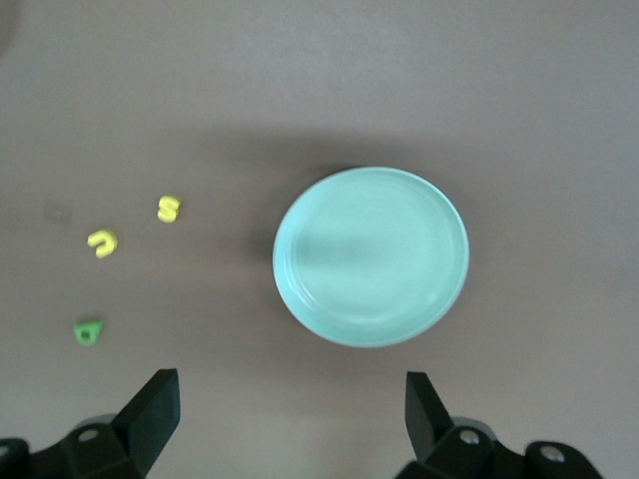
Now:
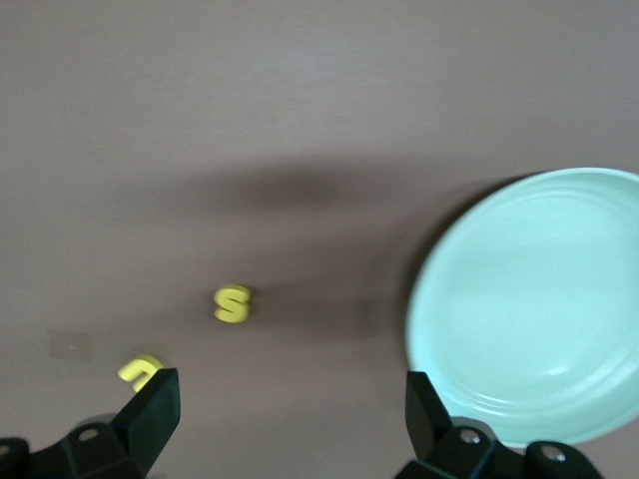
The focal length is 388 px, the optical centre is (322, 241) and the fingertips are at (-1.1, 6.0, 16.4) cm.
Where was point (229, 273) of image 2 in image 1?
[168, 188]
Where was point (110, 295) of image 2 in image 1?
[89, 185]
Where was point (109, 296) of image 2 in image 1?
[88, 185]
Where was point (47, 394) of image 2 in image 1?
[36, 245]
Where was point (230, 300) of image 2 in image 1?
[167, 206]
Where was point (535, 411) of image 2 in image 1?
[356, 324]
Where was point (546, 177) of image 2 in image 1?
[364, 170]
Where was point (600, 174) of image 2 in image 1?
[401, 174]
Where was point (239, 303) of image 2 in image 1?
[171, 210]
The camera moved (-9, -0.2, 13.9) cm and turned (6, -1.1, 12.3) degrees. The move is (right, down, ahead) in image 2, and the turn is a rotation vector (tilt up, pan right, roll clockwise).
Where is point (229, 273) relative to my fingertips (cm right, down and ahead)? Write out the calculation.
Same point in image 1: (168, 188)
Lens distortion: small
With the camera's turn undone = (168, 188) rotated by (-6, 1.1, -12.3) degrees = (174, 262)
Disparity in x = 174 - 229 = -55 px
Pixels from centre = 174 - 322 = -148 px
Depth = (focal length · move right - pixels from centre · move ahead) / disparity = (388 · (-9) - (-148) · 13.9) / (-55) = (-3492 - (-2057.2)) / (-55) = -1434.8 / (-55) = 26.1 cm
Right of the camera = (x - centre x) · depth / focal length = (229 - 322) · 26.1 / 388 = -6.3 cm
Down from the camera = (y - centre y) · depth / focal length = (273 - 241) · 26.1 / 388 = 2.2 cm
Offset = (right, down, depth) - fingertips = (-6.3, 2.2, 26.1) - (-1.1, 6.0, 16.4) = (-5.2, -3.8, 9.7) cm
Between the fingers? no
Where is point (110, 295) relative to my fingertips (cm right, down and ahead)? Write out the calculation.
Same point in image 1: (89, 185)
Lens distortion: small, but there's too little parallax to triangulate reliably
Depth ≈ 26.4 cm
Right of the camera ≈ -14.6 cm
Down from the camera ≈ 3.8 cm
Offset = (right, down, depth) - fingertips = (-14.6, 3.8, 26.4) - (-1.1, 6.0, 16.4) = (-13.5, -2.2, 10.0) cm
Between the fingers? no
